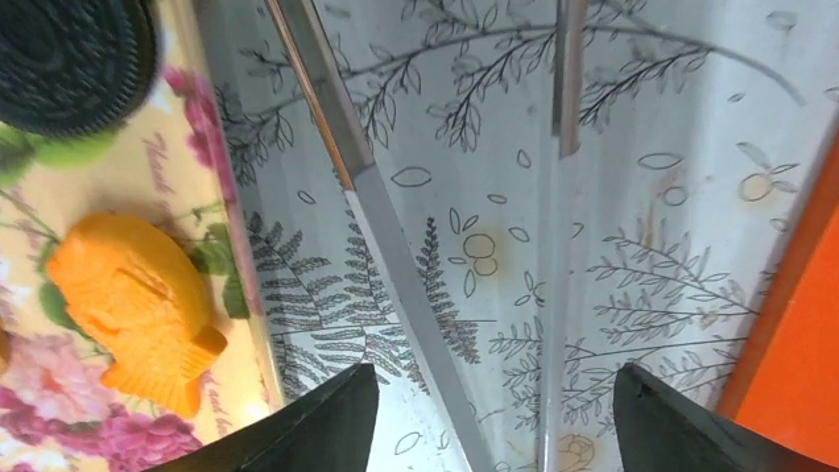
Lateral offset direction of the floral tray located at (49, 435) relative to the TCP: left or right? Left.
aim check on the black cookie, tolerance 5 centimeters No.
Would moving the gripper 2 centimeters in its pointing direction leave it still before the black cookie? Yes.
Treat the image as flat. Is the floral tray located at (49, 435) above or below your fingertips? Below.
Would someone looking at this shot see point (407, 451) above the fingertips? No.
